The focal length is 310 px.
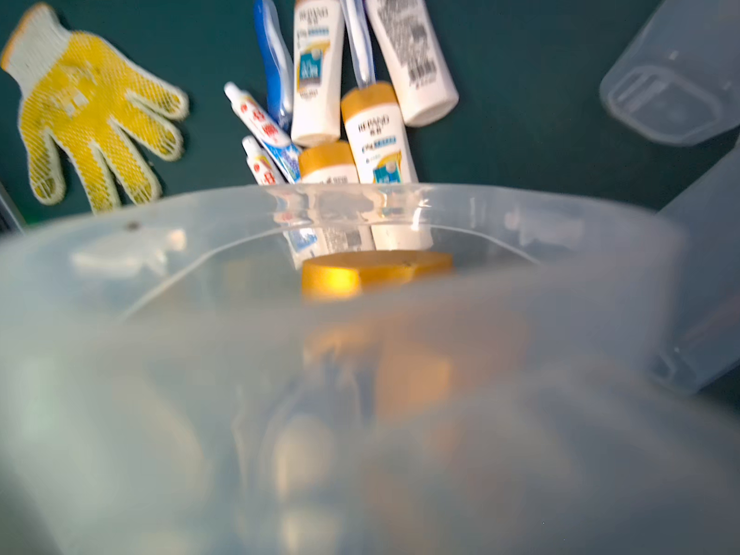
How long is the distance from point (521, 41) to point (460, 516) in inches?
11.01

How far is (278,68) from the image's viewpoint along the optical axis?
9.54 inches

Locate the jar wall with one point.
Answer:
[352, 385]

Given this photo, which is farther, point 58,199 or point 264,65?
point 58,199

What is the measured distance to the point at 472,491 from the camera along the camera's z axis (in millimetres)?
84

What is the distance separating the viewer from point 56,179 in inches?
11.33

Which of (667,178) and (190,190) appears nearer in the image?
(667,178)

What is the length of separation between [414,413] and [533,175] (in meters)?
0.19

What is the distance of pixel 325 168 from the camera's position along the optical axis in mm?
223

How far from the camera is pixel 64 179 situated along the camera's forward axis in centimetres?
29.1

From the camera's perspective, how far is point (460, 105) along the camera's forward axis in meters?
0.23

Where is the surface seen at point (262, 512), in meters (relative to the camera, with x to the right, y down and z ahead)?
(-0.042, 0.084, 0.124)

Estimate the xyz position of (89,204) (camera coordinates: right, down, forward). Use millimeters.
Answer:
(-270, -66, 290)

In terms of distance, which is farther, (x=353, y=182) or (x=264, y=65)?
(x=264, y=65)

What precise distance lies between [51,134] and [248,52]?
21.2 centimetres

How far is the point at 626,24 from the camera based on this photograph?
213 millimetres

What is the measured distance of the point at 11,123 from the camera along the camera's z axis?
1.022ft

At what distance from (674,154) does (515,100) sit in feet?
0.35
